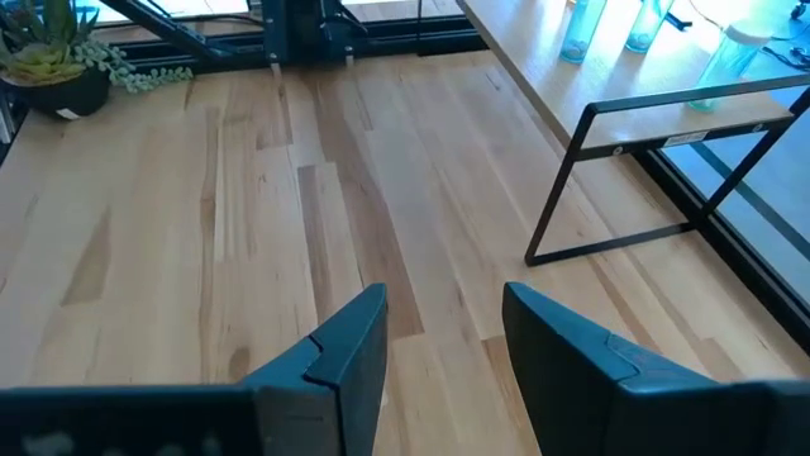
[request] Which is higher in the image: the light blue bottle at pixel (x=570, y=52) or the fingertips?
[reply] the light blue bottle at pixel (x=570, y=52)
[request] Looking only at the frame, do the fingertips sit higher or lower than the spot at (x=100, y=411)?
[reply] higher
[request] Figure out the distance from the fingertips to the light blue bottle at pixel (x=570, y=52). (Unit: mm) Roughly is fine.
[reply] approximately 328 mm
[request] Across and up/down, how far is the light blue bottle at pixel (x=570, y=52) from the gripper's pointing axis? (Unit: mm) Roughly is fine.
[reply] 126 mm to the right / 74 mm up
